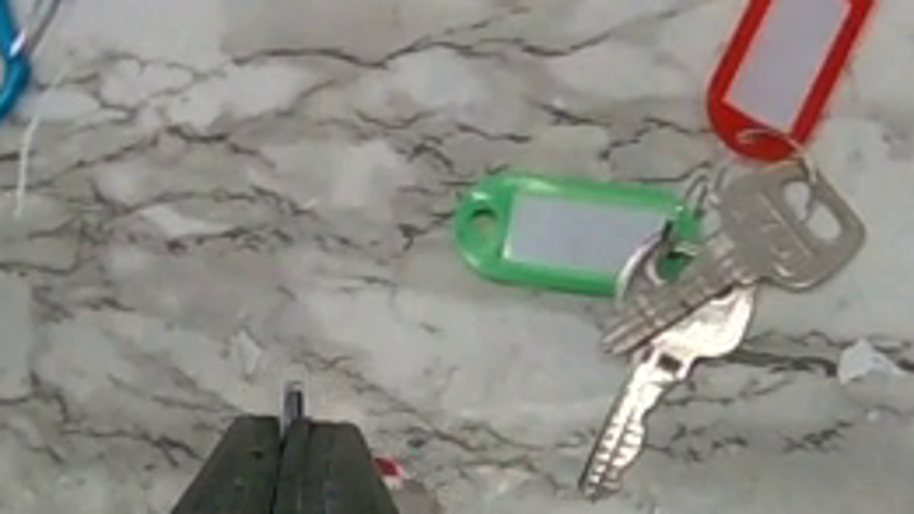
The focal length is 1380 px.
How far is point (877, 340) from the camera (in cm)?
25.0
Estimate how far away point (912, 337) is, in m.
0.248
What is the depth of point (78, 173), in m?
0.324
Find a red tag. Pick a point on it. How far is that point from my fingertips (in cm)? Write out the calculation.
Where the fingertips would meet: at (290, 442), depth ≈ 14.9 cm
Red tag: at (779, 71), depth ≈ 26.6 cm
Ahead = object depth - fingertip depth = 26.6 - 14.9 = 11.7 cm
Right of the fingertips ≈ 8.9 cm
Down from the fingertips ≈ -5.7 cm
Total distance = sqrt(ahead^2 + right^2 + down^2) = sqrt(11.7^2 + 8.9^2 + (-5.7)^2) = 15.8 cm
